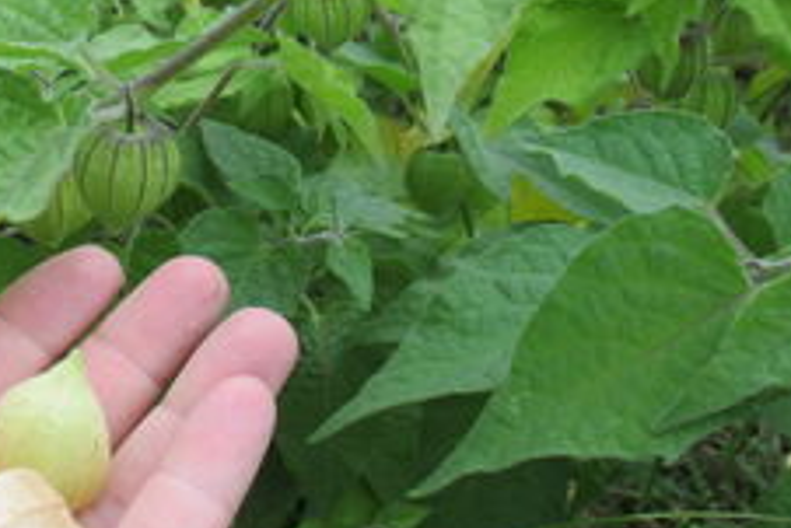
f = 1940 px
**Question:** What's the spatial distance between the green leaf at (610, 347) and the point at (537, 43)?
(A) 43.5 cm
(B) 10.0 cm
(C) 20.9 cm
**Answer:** (B)

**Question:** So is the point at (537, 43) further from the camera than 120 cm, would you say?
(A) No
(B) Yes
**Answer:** (A)

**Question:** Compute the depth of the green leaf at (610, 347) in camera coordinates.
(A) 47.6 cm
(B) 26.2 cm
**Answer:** (A)

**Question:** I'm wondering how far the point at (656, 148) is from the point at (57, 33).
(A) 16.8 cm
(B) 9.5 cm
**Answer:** (A)

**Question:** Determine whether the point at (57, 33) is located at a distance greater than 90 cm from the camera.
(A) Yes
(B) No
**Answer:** (B)

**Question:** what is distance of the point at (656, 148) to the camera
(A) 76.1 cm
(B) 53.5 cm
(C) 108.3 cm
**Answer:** (B)

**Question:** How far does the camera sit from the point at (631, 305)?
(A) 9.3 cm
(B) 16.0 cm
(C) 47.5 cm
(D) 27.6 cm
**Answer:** (C)

